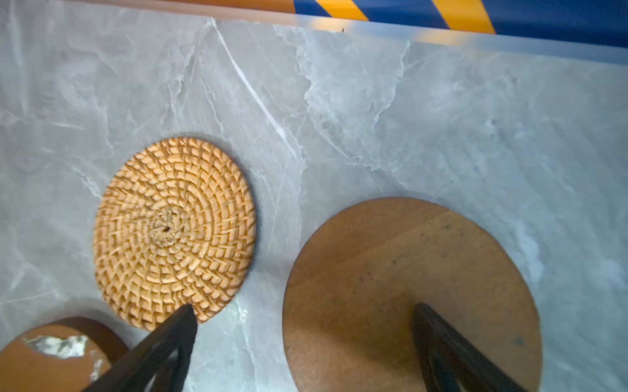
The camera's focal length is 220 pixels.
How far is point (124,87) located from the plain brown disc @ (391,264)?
about 20.9 cm
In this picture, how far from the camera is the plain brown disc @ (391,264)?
about 10.4 cm
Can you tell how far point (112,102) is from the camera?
about 16.0 cm
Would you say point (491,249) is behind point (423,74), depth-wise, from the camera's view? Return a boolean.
false
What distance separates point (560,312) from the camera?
about 10.0 cm
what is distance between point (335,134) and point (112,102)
about 16.4 cm
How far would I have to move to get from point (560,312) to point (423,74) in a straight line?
about 12.7 cm
